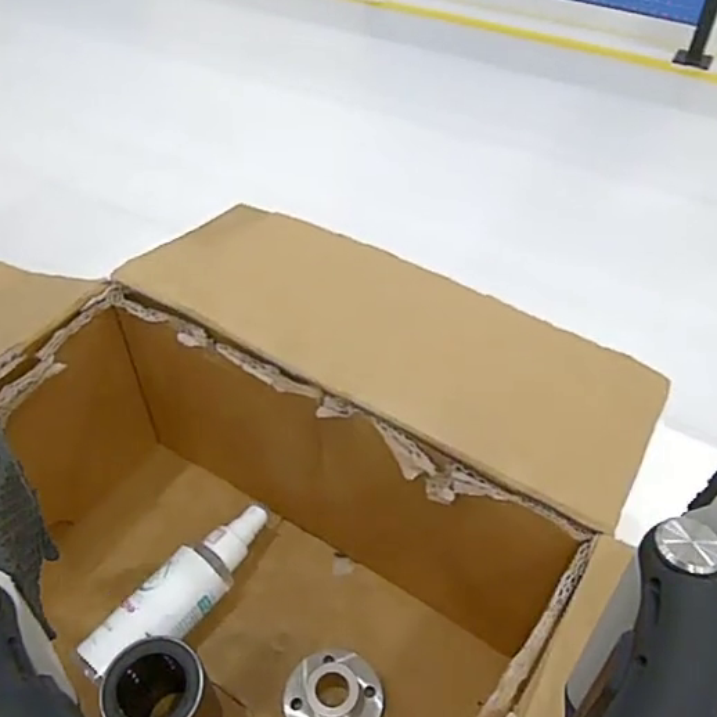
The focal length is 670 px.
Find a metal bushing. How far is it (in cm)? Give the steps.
Location: (331, 691)
Edges: (284, 701), (384, 701)
Apparent size = 384 - 284 = 100 px
Actual size ≈ 5.6 cm
Distance from the camera = focal length · actual size / apparent size = 670 · 5.6 / 100 = 37.5 cm
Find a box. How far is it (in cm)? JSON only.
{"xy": [442, 457], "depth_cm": 31.3}
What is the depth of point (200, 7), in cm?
279.8
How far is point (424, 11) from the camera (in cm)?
279.0
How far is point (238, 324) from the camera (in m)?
0.36
